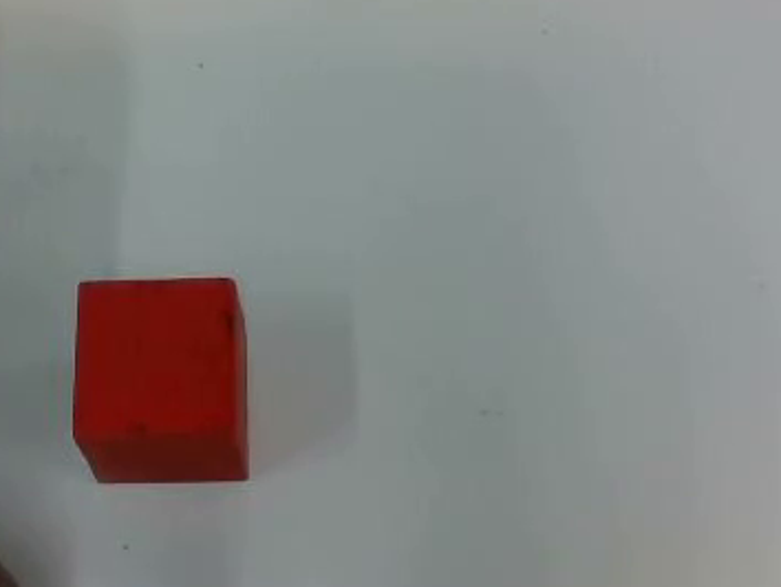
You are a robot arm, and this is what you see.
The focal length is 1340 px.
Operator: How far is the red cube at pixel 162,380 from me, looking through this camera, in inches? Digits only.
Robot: 15.4
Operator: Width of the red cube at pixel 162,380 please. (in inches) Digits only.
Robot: 2.0
